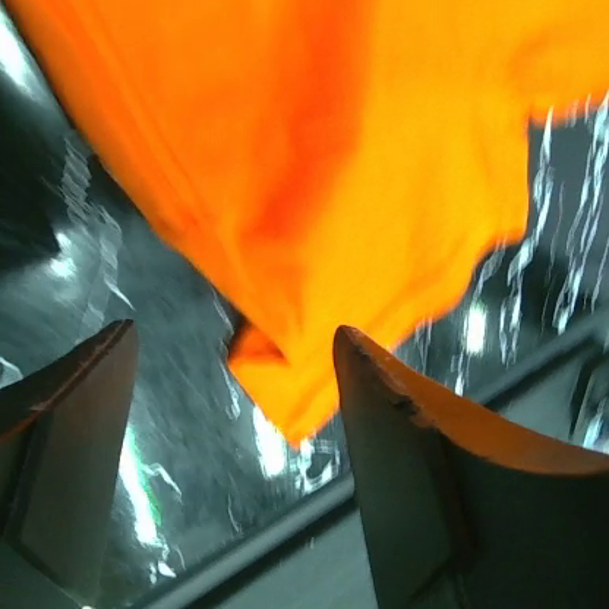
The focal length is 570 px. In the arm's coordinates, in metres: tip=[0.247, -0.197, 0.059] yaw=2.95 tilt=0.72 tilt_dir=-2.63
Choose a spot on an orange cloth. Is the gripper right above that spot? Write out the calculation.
Orange cloth: at (309, 85)
Where the gripper would land: (150, 267)
Offset right in the image ≈ 0.055 m
Offset up in the image ≈ 0.056 m
Image right, in the arm's axes = (cos(yaw), sin(yaw)) = (cos(2.95), sin(2.95)) = (-0.982, 0.190)
Image up, in the arm's axes = (-sin(yaw), cos(yaw)) = (-0.190, -0.982)
Move = offset right · image right + offset up · image up = 0.055 · (-0.982, 0.190) + 0.056 · (-0.190, -0.982) = (-0.065, -0.045) m
New position = tip + move = (0.247, -0.197) + (-0.065, -0.045) = (0.182, -0.242) m
Distance to move = √((-0.065)² + (-0.045)²) = 0.079 m
Lined up (within 0.02 m)? 0.079 ≥ 0.02, so no
